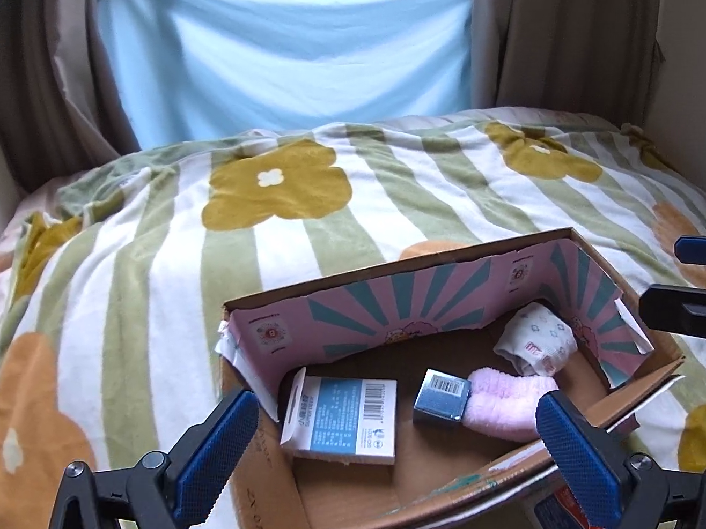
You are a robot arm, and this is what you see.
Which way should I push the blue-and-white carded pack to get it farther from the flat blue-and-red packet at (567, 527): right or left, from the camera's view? Left
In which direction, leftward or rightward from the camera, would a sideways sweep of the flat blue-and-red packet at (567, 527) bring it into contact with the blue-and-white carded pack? Leftward
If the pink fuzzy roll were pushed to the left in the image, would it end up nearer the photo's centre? Yes
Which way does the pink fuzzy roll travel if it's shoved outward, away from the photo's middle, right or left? Right
